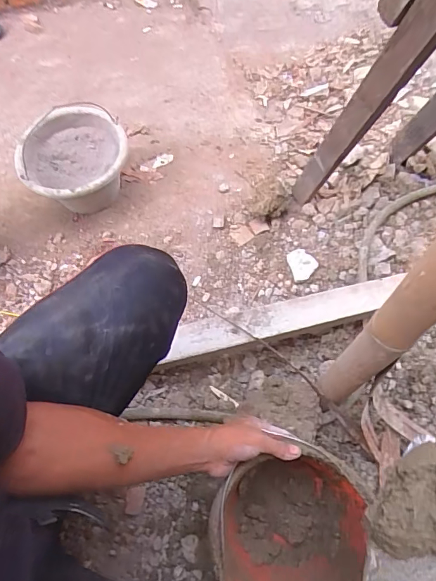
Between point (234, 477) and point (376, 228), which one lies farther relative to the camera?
point (376, 228)

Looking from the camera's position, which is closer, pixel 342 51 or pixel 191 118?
pixel 191 118

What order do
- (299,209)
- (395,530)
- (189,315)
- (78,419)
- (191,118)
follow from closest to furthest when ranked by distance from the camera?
(395,530), (78,419), (189,315), (299,209), (191,118)

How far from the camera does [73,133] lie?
41.32 inches

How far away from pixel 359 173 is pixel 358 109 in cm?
41.6

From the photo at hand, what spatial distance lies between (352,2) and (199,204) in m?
0.929

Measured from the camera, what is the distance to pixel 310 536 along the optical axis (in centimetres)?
69.1

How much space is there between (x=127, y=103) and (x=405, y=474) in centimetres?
121.2

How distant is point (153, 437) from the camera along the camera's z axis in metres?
0.487

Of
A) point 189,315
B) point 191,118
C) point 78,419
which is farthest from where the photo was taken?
point 191,118

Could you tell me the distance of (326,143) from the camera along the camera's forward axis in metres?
0.873

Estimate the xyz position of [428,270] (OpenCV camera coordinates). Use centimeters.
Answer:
(20.0, -1.9, 39.8)

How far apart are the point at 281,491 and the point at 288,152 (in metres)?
0.887

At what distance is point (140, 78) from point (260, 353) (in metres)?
0.935

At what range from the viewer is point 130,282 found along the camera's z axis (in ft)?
1.495

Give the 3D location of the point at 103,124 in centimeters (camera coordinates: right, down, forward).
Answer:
(-28.0, -40.7, 102.8)

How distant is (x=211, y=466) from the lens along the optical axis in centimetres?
54.4

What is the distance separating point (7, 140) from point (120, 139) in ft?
1.203

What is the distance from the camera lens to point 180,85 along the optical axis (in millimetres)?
1290

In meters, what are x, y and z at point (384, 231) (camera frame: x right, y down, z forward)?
(0.400, -0.142, 1.005)

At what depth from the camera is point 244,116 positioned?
49.34 inches

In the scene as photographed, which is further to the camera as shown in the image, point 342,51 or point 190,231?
point 342,51

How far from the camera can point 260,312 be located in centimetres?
82.9
